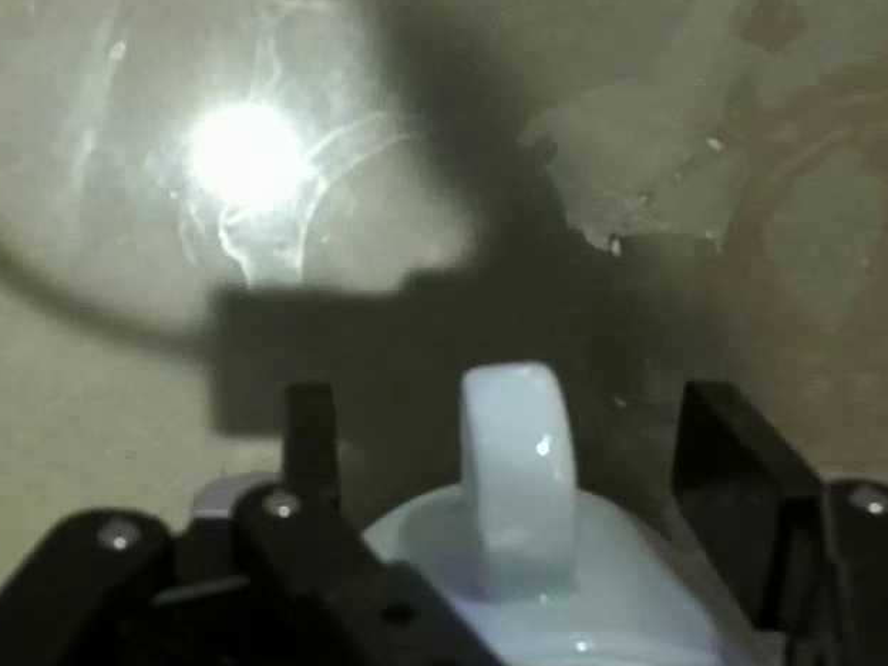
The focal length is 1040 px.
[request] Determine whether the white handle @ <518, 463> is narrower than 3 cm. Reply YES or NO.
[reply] YES
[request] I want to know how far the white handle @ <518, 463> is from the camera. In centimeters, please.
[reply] It's about 13.9 cm away.
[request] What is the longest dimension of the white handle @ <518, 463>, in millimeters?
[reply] That's around 31 mm.
